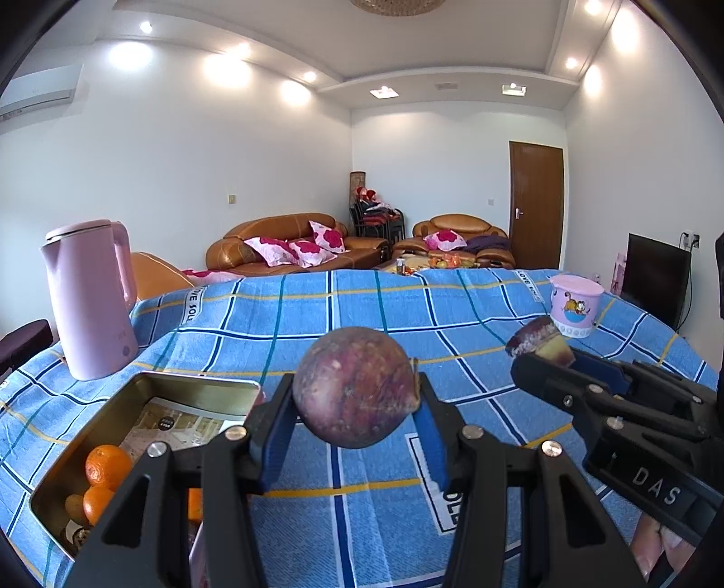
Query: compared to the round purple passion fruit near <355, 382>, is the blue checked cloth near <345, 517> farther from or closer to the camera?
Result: farther
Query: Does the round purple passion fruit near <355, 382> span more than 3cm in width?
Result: yes
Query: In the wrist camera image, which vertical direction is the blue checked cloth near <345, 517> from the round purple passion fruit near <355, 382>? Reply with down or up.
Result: down
